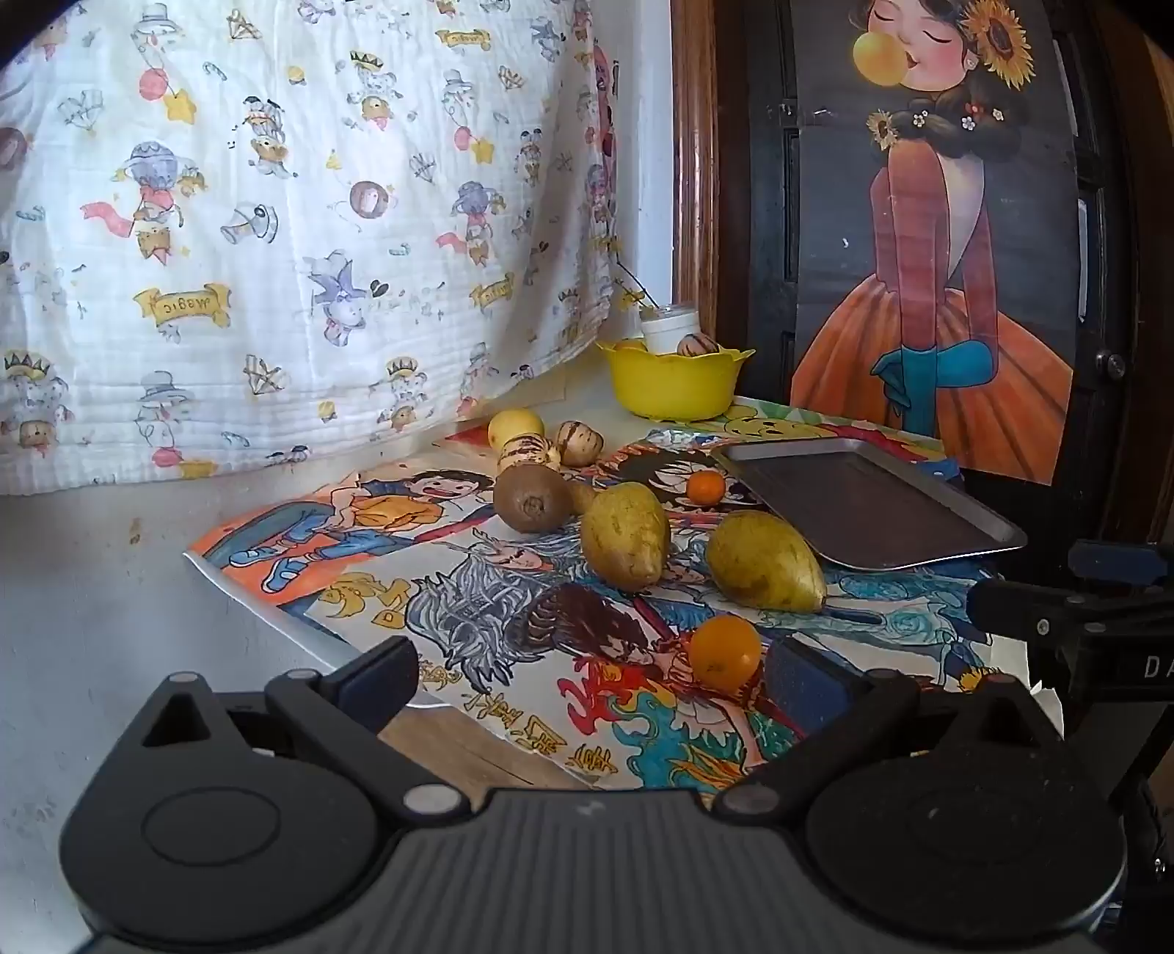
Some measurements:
Is the yellow plastic bowl or the printed cloth @ (283,233) the nearer one? Answer in a sentence. The printed cloth is in front.
need width of the brown round fruit @ (532,498)
Give it in cm. Tell me briefly. Somewhere near 5.3cm.
